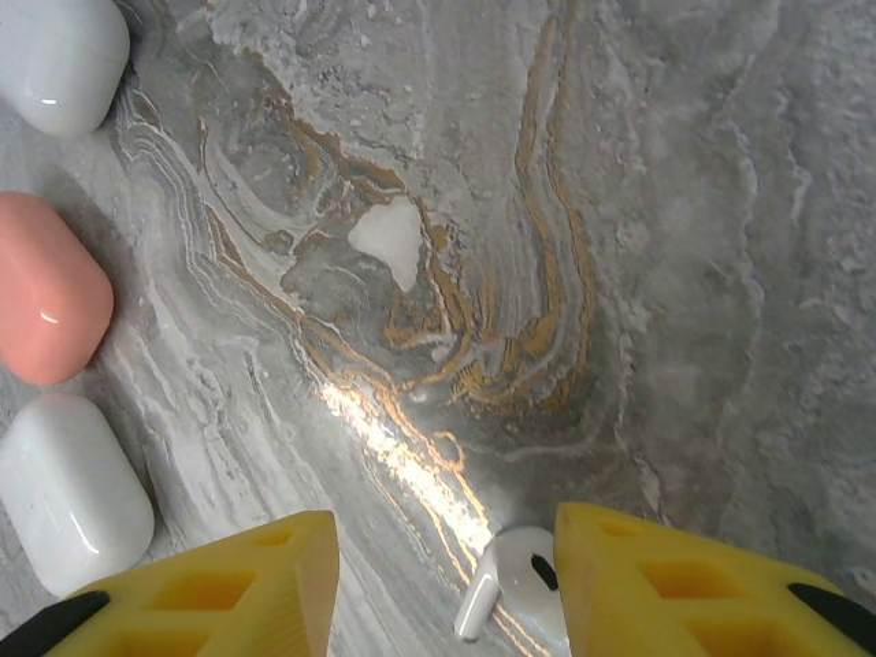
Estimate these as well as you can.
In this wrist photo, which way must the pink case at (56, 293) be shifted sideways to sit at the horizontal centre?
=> right
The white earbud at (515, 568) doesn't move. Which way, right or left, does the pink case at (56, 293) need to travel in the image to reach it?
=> right
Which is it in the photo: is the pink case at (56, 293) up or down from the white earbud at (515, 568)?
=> up
